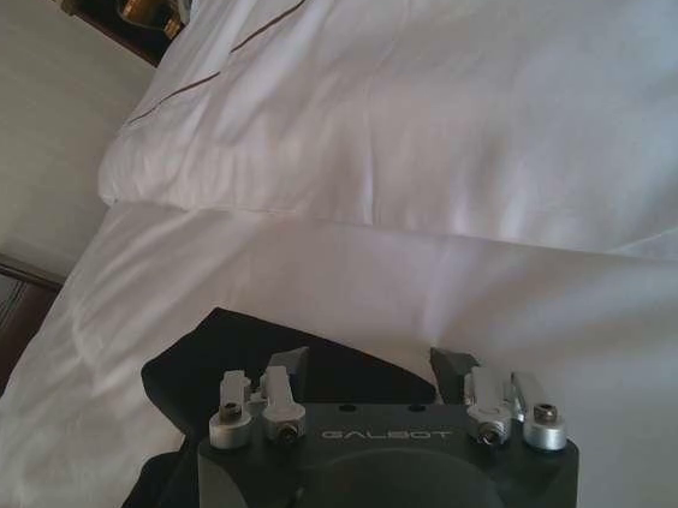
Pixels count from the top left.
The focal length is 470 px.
More than 80 millimeters between the camera and the spot at column 469, row 350? -> Yes
What's the camera's distance to the spot at column 271, row 19? Report lengths in mm. Digits only. -> 431
distance camera the spot at column 64, row 215
Report lengths in mm. Digits only. -> 3011
In terms of depth, which comes first from the camera: the spot at column 417, row 240 or the spot at column 485, row 40? -> spot at column 485, row 40
From the camera's point of view, is the spot at column 575, row 297 or the spot at column 53, row 350 farther away? -> spot at column 53, row 350
How much distance lies between the spot at column 575, row 297 and the spot at column 485, row 40, point to point? Report lengths in mm. Digits only. -> 113
how far apart the spot at column 53, row 350 and the spot at column 64, row 215
Report lengths in mm. Digits only. -> 2418
